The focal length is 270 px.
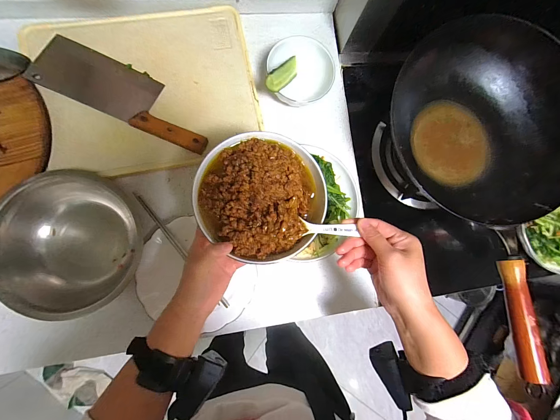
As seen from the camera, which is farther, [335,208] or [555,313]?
[555,313]

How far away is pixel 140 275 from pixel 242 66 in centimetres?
40.2

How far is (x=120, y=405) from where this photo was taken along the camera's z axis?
28.3cm

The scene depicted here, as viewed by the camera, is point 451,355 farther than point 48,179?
No

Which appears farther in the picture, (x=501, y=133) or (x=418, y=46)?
(x=501, y=133)

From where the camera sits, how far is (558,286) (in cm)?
107.1

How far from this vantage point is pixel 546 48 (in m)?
0.430

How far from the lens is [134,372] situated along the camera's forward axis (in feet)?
0.974

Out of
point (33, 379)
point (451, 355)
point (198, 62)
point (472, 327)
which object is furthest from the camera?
point (472, 327)

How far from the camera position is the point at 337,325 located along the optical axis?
1.290 m

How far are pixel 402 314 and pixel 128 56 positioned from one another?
0.573m

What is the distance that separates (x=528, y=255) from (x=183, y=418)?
66.0 centimetres

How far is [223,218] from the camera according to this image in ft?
1.077

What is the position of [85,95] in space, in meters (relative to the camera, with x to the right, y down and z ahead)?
(-0.328, -0.193, 0.458)

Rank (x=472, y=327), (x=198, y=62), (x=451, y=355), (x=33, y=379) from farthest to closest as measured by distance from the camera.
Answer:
(x=472, y=327), (x=33, y=379), (x=198, y=62), (x=451, y=355)

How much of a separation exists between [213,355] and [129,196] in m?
0.274

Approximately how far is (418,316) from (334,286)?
0.223 meters

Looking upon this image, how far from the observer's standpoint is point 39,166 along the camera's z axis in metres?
0.430

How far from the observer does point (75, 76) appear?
0.454 metres

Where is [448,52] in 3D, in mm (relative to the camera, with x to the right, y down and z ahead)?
(282, -263, 454)

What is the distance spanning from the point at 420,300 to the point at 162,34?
1.902 ft

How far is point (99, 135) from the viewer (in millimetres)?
455

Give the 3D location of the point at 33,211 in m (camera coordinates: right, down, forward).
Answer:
(-0.380, 0.002, 0.417)
